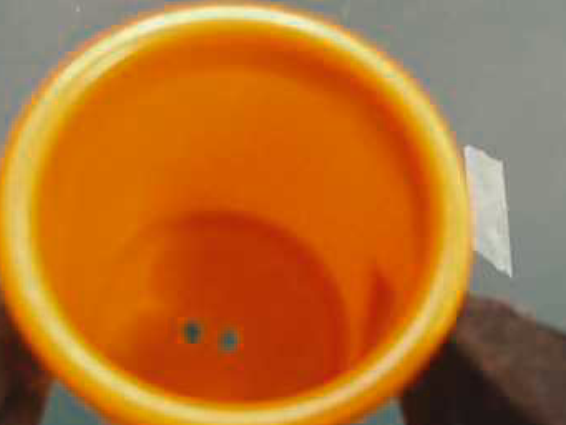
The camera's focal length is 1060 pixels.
Q: Which is further off, the point at (0, 78) or the point at (85, 150)?
A: point at (0, 78)
Q: Give me the range from the camera to the point at (113, 82). Report lengths in metres. No need to be exact.
A: 0.13
Q: Not the pixel distance, the real one: how far is the point at (191, 150) from the point at (0, 78) (metres)? No need to be exact.
A: 0.20
Q: How far is the point at (550, 9) from me, looking through this camera (metres)? No need to be exact.
A: 0.36
Q: Need depth of the point at (57, 42) from the camera. Report lengths in metres. No need to be exact.
A: 0.34
Q: Need depth of the point at (447, 239) from the camera. Report lengths in metres. No need to be exact.
A: 0.12
Q: Give the depth of the point at (191, 150) relative to the camera. Report lengths in metres. No need to be exact.
A: 0.15
